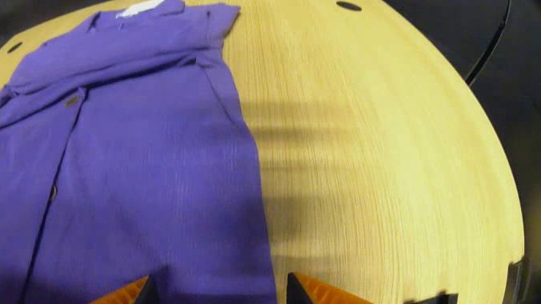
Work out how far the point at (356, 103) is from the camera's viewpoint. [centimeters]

26.0 centimeters

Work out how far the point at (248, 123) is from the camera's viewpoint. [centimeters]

22.9 centimeters

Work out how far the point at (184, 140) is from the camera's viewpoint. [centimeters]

20.2 centimeters

